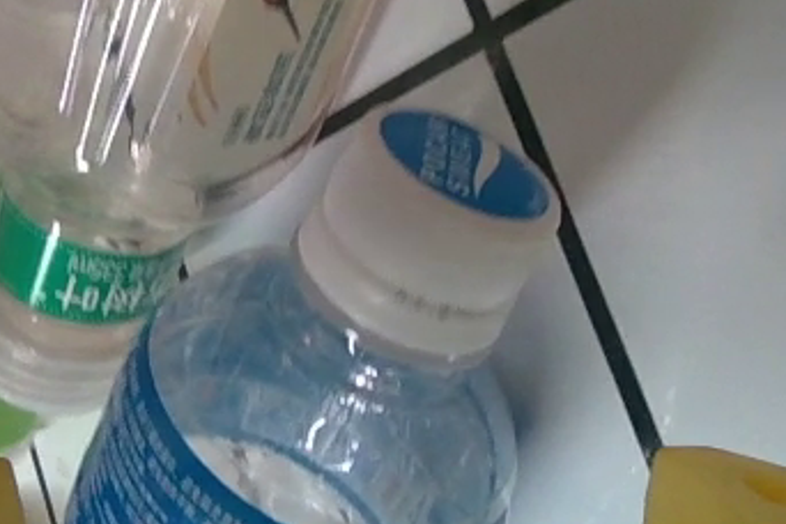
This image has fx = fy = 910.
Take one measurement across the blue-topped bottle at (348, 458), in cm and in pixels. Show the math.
Real size: about 5.9 cm
Opposite edges: (123, 372), (505, 519)
Apparent size = sqrt((505 - 123)^2 + (519 - 372)^2) = 409 px
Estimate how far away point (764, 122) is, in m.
0.123
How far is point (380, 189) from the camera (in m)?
0.116
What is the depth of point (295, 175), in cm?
18.7
